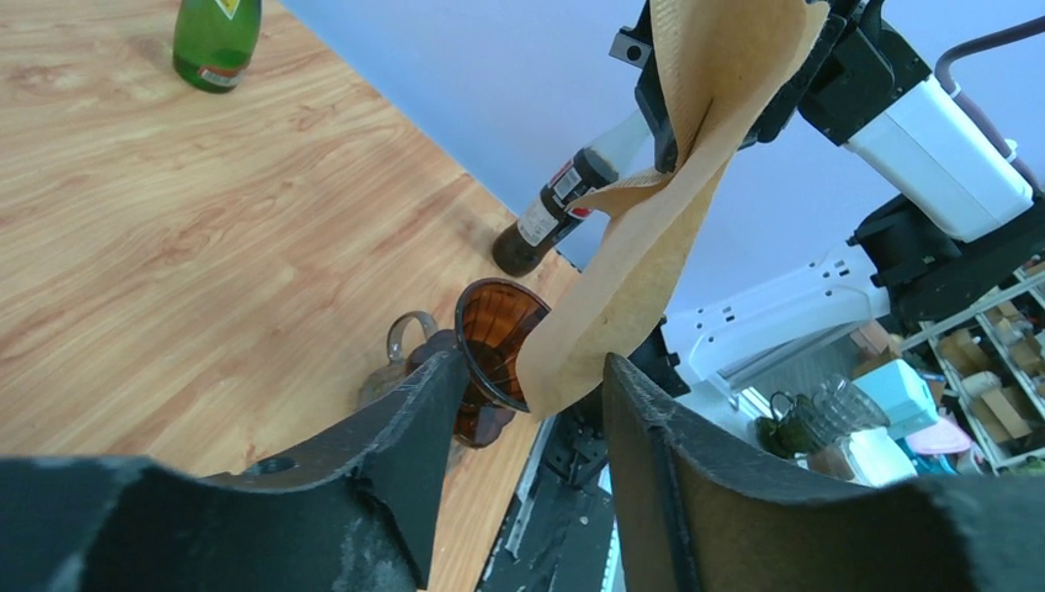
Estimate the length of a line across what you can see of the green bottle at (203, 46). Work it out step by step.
Real span ≈ 7.7 cm
Endpoints: (173, 46), (255, 46)
Span in pixels = 255 − 173 = 82 px
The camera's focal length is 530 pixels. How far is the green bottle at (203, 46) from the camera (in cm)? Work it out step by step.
Depth = focal length × real span / span in pixels = 530 × 7.7 / 82 = 49.8 cm
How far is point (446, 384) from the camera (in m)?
0.130
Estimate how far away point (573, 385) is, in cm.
16.1
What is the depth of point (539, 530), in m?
0.498
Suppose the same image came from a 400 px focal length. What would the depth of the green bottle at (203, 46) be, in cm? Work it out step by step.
Depth = focal length × real span / span in pixels = 400 × 7.7 / 82 = 37.6 cm
